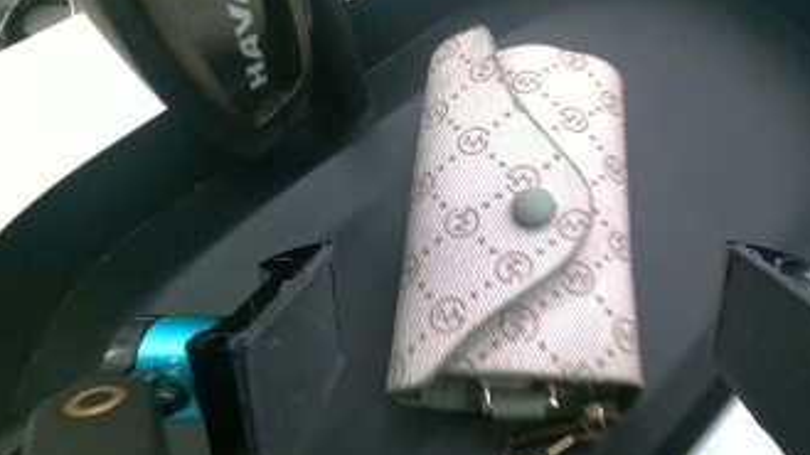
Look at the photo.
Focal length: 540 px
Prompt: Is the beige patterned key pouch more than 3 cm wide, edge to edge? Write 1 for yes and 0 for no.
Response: 1

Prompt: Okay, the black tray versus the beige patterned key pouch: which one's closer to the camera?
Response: Looking at the black tray and the beige patterned key pouch, the camera sits closer to the beige patterned key pouch.

